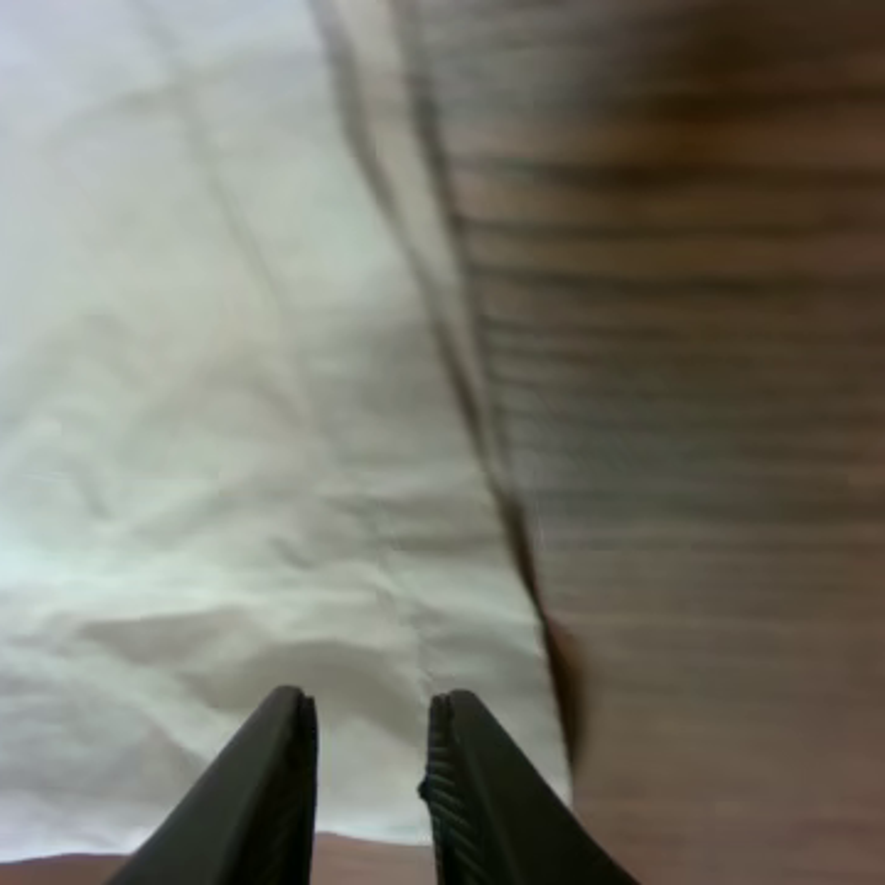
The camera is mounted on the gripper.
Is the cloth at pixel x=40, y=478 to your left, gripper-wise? yes
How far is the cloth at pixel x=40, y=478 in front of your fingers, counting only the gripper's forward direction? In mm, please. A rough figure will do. 97 mm
